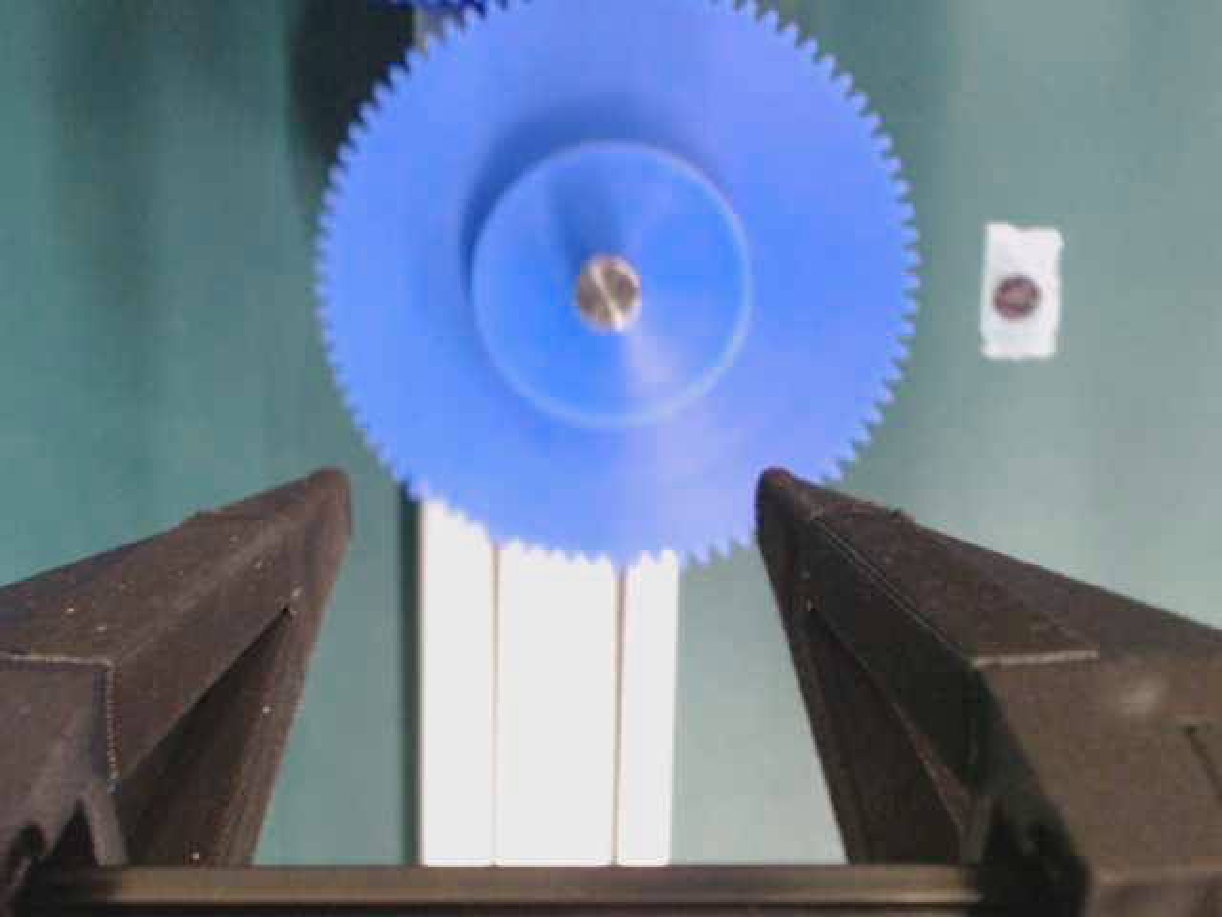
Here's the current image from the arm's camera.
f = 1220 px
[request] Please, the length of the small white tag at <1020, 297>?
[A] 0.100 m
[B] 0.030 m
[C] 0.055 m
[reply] [B]
